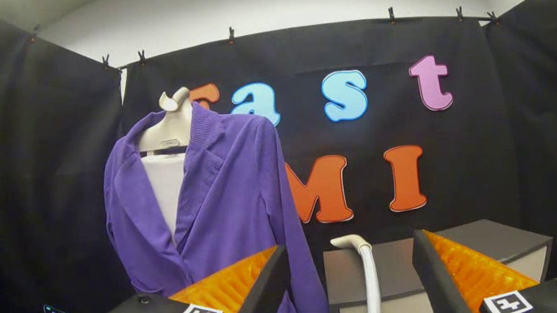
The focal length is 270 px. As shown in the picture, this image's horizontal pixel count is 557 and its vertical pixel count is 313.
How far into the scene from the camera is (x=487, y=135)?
2.900 ft

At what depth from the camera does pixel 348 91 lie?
1012 millimetres

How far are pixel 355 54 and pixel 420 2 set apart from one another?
3.241ft

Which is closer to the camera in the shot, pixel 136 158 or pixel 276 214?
pixel 276 214

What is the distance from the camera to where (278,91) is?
1.072 m

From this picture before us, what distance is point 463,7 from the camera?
1.317 meters

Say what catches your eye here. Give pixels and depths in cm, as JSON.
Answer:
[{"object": "purple ribbed jacket", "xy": [226, 200], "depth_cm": 45.4}, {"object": "grey boxy cabinet", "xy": [401, 308], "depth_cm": 40.2}, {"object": "white mannequin", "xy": [158, 163], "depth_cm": 50.2}]

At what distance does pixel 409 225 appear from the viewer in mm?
978

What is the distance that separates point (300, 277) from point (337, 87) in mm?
826

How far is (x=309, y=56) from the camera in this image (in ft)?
3.479

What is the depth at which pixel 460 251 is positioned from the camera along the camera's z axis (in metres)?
0.104

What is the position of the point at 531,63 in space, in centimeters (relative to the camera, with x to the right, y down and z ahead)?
(105.9, -45.6, 72.7)

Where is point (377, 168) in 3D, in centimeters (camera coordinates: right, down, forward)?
(37.4, 5.7, 99.6)

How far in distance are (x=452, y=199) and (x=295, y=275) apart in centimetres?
83.1

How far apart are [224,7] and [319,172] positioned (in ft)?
4.686

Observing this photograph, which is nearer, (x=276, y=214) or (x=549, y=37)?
(x=276, y=214)

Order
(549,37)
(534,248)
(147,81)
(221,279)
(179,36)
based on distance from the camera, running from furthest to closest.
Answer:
(179,36)
(147,81)
(549,37)
(534,248)
(221,279)

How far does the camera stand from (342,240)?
0.748 m
